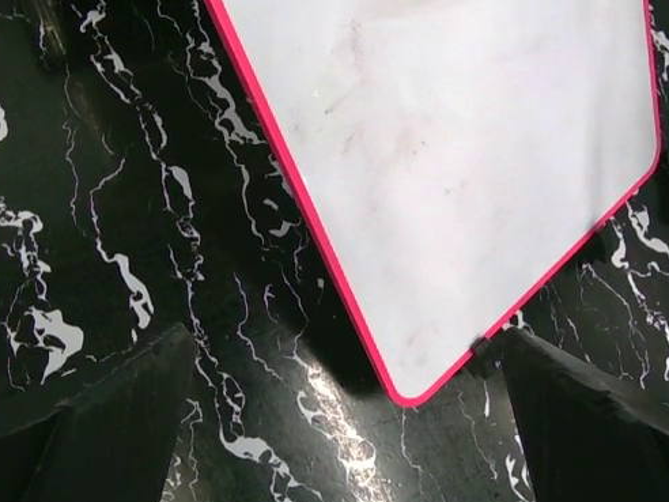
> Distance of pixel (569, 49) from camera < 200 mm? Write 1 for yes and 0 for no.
0
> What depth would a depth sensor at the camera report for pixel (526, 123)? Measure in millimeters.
Approx. 344 mm.
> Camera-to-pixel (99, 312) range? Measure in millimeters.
Approx. 346 mm.
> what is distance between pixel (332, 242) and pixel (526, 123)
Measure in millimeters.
Approx. 166 mm.
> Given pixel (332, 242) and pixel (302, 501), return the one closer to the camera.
Pixel (332, 242).
